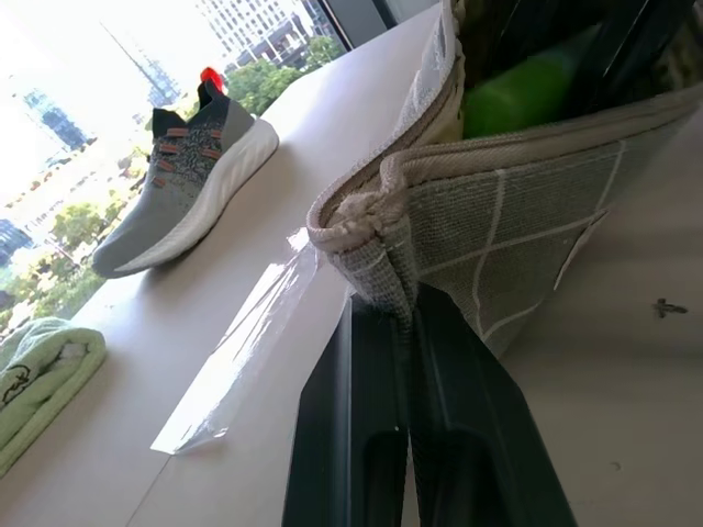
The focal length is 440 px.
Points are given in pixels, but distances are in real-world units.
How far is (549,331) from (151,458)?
0.210m

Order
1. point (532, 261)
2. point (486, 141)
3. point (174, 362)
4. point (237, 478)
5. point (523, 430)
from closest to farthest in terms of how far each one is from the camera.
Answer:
point (523, 430) < point (486, 141) < point (532, 261) < point (237, 478) < point (174, 362)

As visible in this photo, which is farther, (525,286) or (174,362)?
(174,362)

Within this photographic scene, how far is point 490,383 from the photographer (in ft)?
0.217

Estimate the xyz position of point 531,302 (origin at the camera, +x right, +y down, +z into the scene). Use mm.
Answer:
(58, 10, 139)

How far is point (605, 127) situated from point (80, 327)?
0.403 m

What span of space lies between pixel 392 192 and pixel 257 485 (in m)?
0.151

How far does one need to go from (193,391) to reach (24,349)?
0.687 ft

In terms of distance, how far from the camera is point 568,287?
0.506 ft

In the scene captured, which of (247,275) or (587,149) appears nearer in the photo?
(587,149)

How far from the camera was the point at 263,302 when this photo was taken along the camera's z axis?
28.4 cm

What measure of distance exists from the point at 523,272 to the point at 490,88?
1.99 inches

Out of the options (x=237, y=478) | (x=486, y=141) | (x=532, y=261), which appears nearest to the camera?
(x=486, y=141)

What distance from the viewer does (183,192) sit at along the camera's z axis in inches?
17.67

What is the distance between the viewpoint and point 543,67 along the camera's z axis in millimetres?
117

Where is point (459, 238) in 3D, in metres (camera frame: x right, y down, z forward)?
(0.024, -0.007, 0.096)

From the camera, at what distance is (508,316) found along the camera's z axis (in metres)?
0.138

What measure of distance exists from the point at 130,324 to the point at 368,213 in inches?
15.84

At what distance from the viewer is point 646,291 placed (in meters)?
0.139

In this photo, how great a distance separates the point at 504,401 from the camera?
0.065m

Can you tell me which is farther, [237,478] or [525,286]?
[237,478]

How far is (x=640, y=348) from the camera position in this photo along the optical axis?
12.7cm

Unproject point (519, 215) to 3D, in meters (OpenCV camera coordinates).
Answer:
(0.039, -0.013, 0.100)
